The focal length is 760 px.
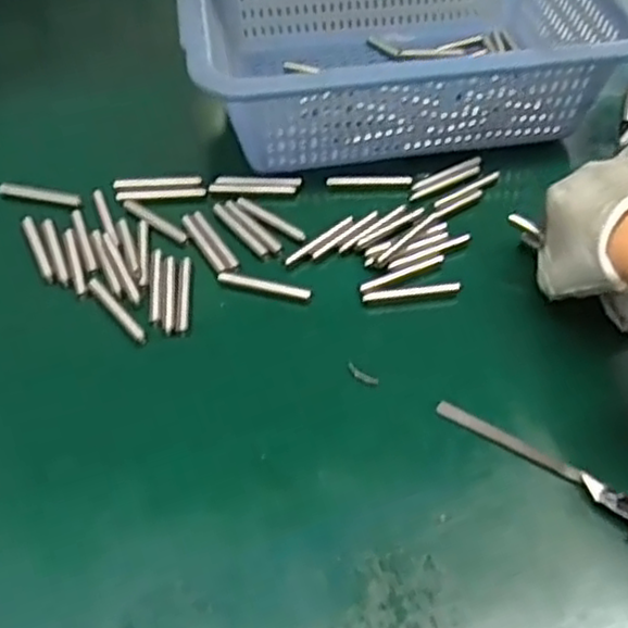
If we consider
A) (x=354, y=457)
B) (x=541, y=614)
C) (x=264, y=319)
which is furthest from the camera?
(x=264, y=319)

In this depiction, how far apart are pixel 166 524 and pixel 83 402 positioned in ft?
0.30

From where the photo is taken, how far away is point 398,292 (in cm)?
46.2

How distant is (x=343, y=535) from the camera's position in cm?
36.0

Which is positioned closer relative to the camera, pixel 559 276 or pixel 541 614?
pixel 541 614

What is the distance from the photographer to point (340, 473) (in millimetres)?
382

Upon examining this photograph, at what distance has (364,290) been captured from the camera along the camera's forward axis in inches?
18.17

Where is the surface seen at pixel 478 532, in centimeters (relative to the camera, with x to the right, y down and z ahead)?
(7.8, 10.4, 36.0)

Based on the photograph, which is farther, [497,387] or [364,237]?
[364,237]

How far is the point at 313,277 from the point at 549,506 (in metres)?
0.19

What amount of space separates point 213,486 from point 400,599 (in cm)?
10.4

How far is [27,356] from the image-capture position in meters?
0.44

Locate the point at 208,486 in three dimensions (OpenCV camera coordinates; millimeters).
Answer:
(-51, 84, 376)

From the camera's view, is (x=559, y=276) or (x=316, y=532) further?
(x=559, y=276)

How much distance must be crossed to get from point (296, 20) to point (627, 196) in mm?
369

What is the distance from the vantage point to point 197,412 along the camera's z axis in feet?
1.34

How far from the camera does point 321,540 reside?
0.36 m

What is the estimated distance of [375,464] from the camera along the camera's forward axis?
38.5cm

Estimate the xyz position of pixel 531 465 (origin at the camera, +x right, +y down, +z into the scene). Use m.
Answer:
(0.110, 0.076, 0.381)

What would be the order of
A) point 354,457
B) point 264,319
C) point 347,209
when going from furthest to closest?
point 347,209 > point 264,319 > point 354,457

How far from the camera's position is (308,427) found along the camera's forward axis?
1.315 feet

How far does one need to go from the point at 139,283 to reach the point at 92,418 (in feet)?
0.31
